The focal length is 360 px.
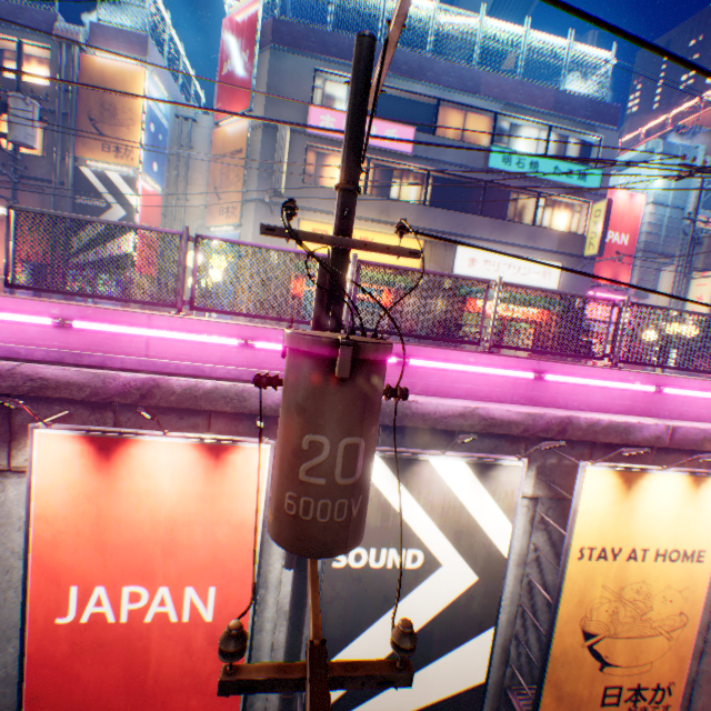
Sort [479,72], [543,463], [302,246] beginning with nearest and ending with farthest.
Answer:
1. [302,246]
2. [543,463]
3. [479,72]

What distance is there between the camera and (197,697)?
15.3 feet

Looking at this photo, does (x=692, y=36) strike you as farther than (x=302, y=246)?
Yes

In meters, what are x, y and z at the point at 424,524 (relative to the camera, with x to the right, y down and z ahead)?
(0.95, 2.32, 4.86)

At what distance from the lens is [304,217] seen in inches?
599

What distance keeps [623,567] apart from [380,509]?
4.02m

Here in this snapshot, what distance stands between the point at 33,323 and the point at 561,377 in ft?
25.6

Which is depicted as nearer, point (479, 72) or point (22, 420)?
point (22, 420)

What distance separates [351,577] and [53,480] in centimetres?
382

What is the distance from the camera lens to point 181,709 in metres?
4.64

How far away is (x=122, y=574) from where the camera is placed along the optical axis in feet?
14.2

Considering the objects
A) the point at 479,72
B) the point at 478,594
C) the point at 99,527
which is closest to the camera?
the point at 99,527

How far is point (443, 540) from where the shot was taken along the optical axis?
16.2ft

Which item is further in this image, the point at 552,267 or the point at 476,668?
the point at 476,668

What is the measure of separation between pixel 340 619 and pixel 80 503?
3.60 metres

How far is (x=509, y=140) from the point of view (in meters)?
16.8

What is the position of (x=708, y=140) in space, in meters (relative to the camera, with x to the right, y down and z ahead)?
(23.36, -14.24, 23.55)

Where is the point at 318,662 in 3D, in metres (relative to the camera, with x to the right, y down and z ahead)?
(-0.20, 1.65, 1.91)

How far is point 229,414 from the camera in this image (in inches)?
194

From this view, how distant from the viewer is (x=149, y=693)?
4551mm

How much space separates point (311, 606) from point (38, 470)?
370 centimetres

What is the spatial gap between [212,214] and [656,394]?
56.2 feet

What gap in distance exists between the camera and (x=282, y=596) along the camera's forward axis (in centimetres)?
539
